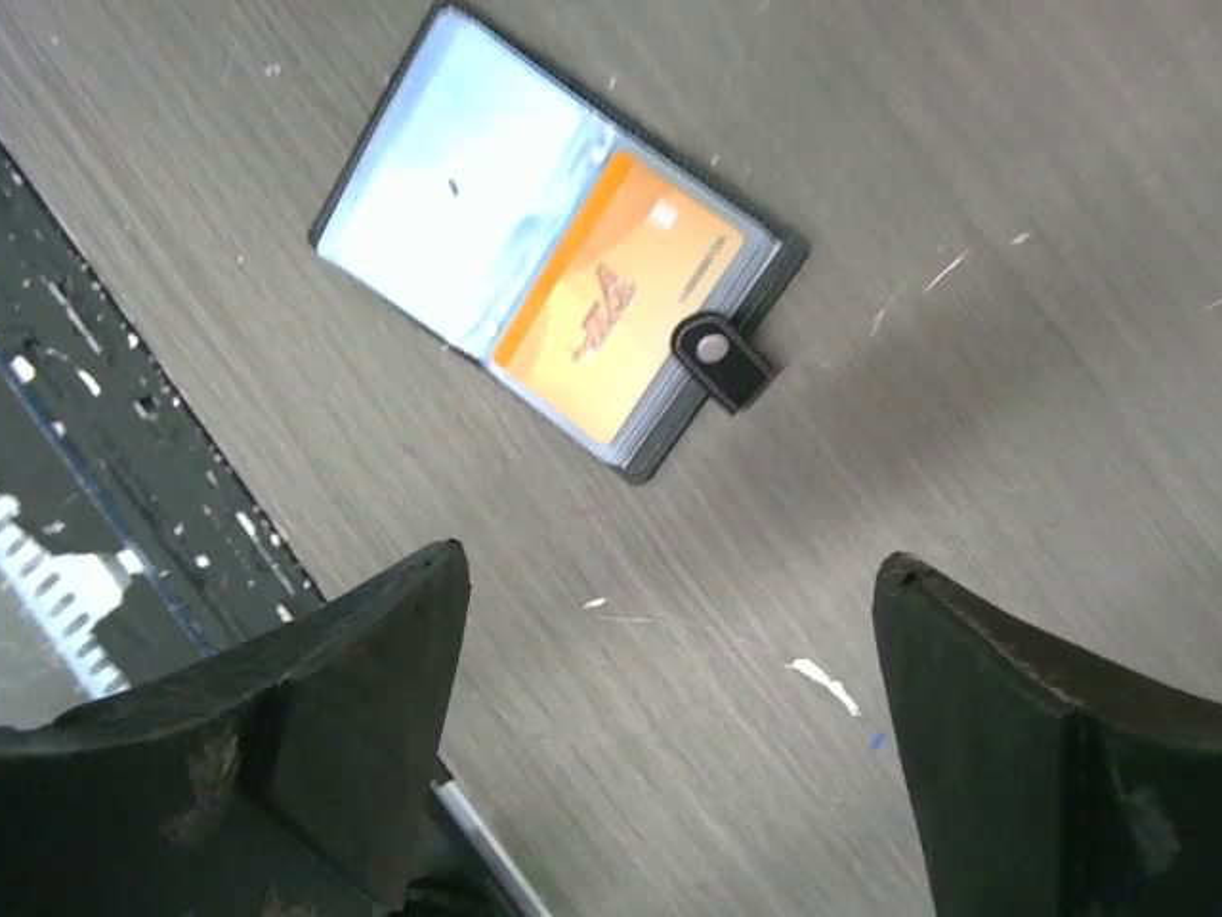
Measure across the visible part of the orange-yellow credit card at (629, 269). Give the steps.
True span ≈ 8.4 cm
Edges: (544, 401), (681, 192)
Span in pixels = √((681 - 544)² + (401 - 192)²) = 250 px
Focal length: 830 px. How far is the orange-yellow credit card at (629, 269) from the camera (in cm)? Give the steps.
Depth = focal length × true span / span in pixels = 830 × 8.4 / 250 = 27.9 cm
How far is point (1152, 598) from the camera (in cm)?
27.1
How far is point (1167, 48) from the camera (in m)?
0.247
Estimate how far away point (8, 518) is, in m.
0.360
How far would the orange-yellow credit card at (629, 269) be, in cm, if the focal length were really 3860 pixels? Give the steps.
Depth = focal length × true span / span in pixels = 3860 × 8.4 / 250 = 129.7 cm
